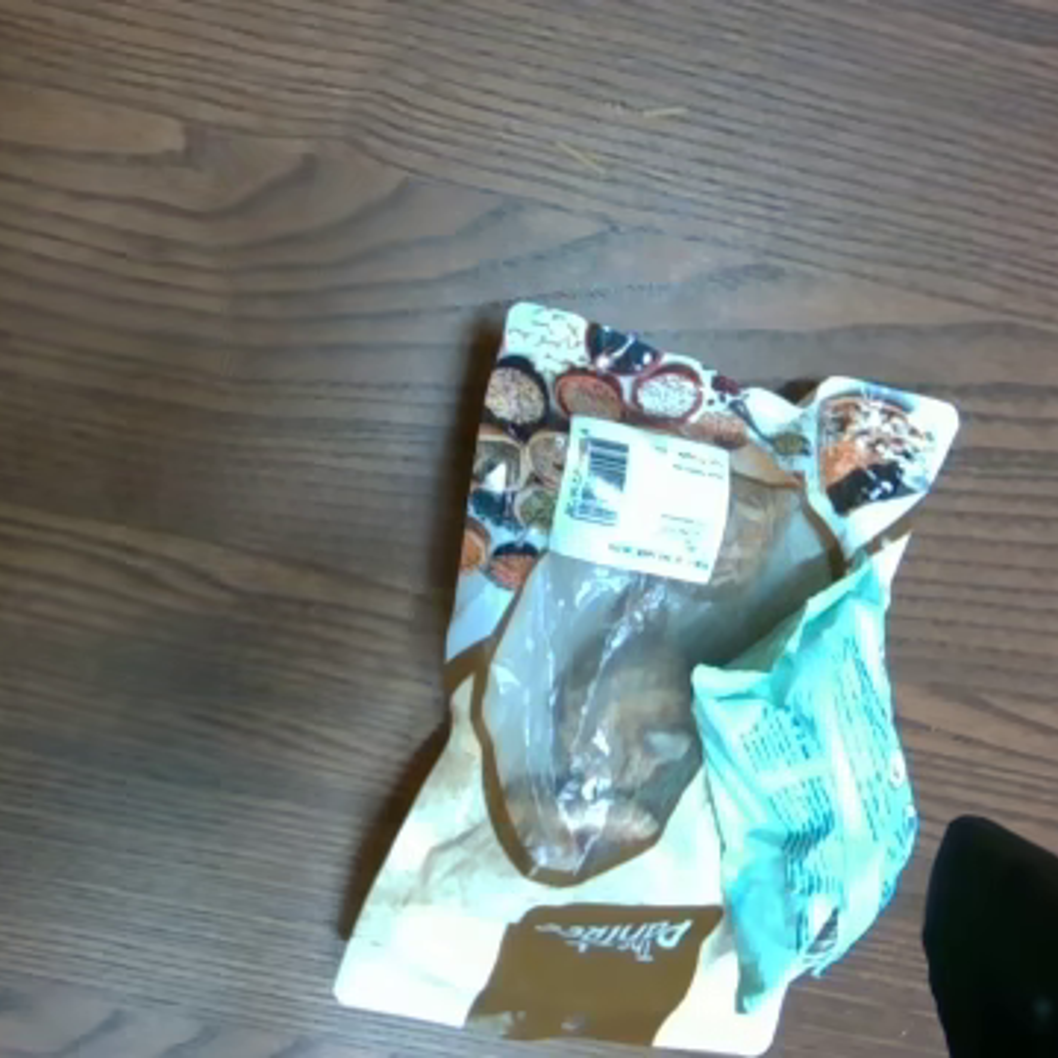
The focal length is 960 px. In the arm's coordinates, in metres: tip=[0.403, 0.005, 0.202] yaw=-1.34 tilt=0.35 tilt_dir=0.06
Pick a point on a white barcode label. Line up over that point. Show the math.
White barcode label: pixel (639, 518)
Going straight down, the gripper lands at: (370, 566)
Gap right in the image ≈ 0.077 m
Gap up in the image ≈ 0.018 m
Image right, in the arm's axes = (cos(yaw), sin(yaw)) = (cos(-1.34), sin(-1.34)) = (0.229, -0.973)
Image up, in the arm's axes = (-sin(yaw), cos(yaw)) = (0.973, 0.229)
Move = gap right * image right + gap up * image up = 0.077 * (0.229, -0.973) + 0.018 * (0.973, 0.229) = (0.035, -0.071) m
Target = tip + move = (0.403, 0.005) + (0.035, -0.071) = (0.438, -0.066) m
Length of the move = sqrt(0.035^2 + (-0.071)^2) = 0.079 m
Lined up to begin with (within 0.02 m)? 0.079 >= 0.02, so no
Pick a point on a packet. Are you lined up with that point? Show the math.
Packet: pixel (653, 847)
Going straight down, the gripper lands at: (370, 566)
Gap right in the image ≈ 0.087 m
Gap up in the image ≈ -0.084 m
Image right, in the arm's axes = (cos(yaw), sin(yaw)) = (cos(-1.34), sin(-1.34)) = (0.229, -0.973)
Image up, in the arm's axes = (-sin(yaw), cos(yaw)) = (0.973, 0.229)
Move = gap right * image right + gap up * image up = 0.087 * (0.229, -0.973) + (-0.084) * (0.973, 0.229) = (-0.062, -0.104) m
Target = tip + move = (0.403, 0.005) + (-0.062, -0.104) = (0.341, -0.099) m
Length of the move = sqrt((-0.062)^2 + (-0.104)^2) = 0.121 m
Lined up (within 0.02 m)? 0.121 >= 0.02, so no
